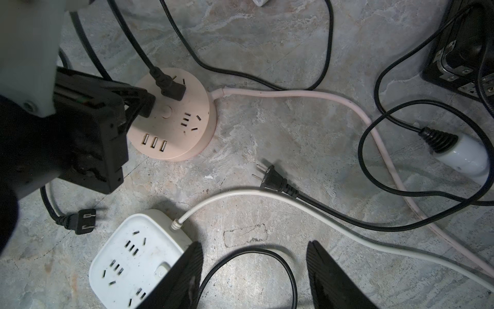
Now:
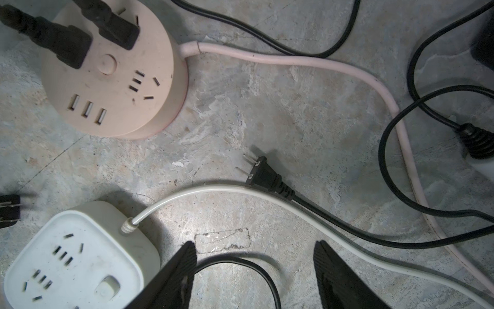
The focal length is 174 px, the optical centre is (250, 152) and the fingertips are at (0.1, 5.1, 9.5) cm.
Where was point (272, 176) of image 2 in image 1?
[279, 180]
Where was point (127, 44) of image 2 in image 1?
[179, 97]
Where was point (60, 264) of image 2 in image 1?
[129, 255]
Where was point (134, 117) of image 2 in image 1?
[185, 143]
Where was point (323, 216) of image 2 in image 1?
[323, 209]
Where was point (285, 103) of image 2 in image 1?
[285, 126]
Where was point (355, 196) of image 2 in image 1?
[348, 191]
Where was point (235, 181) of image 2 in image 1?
[251, 186]
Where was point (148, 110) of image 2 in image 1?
[194, 137]
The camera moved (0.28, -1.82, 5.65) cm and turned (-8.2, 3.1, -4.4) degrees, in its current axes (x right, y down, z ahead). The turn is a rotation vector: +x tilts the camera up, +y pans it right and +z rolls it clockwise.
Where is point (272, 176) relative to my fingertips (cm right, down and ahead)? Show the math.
In image 1: (279, 180)
Lens distortion: small, but non-square pixels can throw off triangulation
Estimated depth: about 15.7 cm
Right of the camera: about 1.9 cm
Down from the camera: about 2.0 cm
Offset = (right, down, depth) - fingertips = (1.9, 2.0, 15.7) - (0.1, 5.1, 9.5) = (1.8, -3.1, 6.2) cm
Between the fingers? no
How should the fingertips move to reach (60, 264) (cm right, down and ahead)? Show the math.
In image 1: (129, 255)
Lens distortion: small
With the camera's turn undone = (129, 255) rotated by (8.2, -3.1, 4.4) degrees = (117, 218)
Parallax in x = 117 - 60 = 57 px
Pixels from centre = 117 - 250 = -133 px
Depth = (focal length * move right - pixels from centre * move ahead) / parallax = (174 * 0.28 - (-133) * 5.65) / 57 = (48.72 - (-751.45)) / 57 = 800.17 / 57 = 14.0 cm
Right of the camera: about -15.4 cm
Down from the camera: about 8.4 cm
Offset = (right, down, depth) - fingertips = (-15.4, 8.4, 14.0) - (0.1, 5.1, 9.5) = (-15.5, 3.3, 4.5) cm
Between the fingers? no
